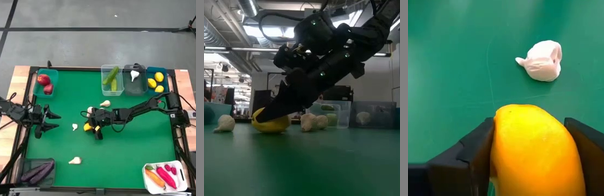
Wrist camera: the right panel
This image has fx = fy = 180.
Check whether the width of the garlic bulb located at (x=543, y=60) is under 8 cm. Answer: yes
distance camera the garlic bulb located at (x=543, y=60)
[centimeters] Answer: 14.4
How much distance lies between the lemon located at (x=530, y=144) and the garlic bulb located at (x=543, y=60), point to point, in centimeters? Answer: 8.4
